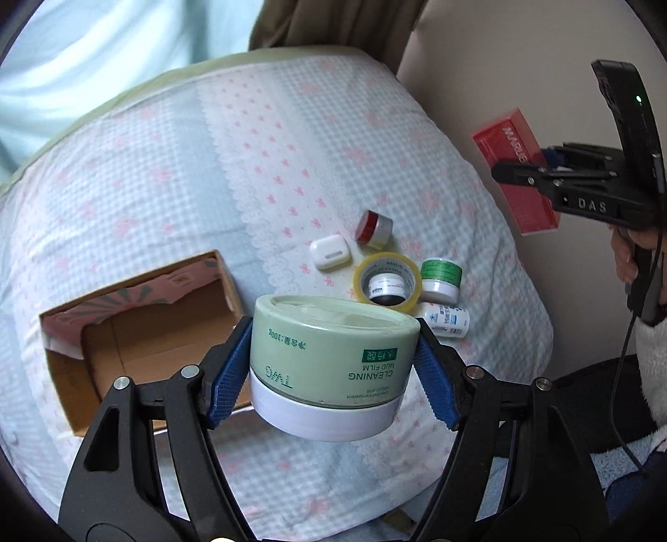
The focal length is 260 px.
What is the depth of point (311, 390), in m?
0.07
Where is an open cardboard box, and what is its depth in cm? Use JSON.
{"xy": [137, 333], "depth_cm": 28.6}
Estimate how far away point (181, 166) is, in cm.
37.5
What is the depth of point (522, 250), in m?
0.60
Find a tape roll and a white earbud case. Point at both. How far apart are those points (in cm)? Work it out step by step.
Tape roll: at (387, 281), depth ≈ 35.8 cm
White earbud case: at (329, 252), depth ≈ 37.9 cm
Gap in the image plane ≈ 9.3 cm
Depth gap = 37.9 − 35.8 = 2.1 cm
Straight-line distance = √(gap in the image plane² + depth gap²) = √(9.3² + 2.1²) = 9.5 cm
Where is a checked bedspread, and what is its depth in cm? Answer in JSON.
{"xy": [166, 166], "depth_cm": 36.8}
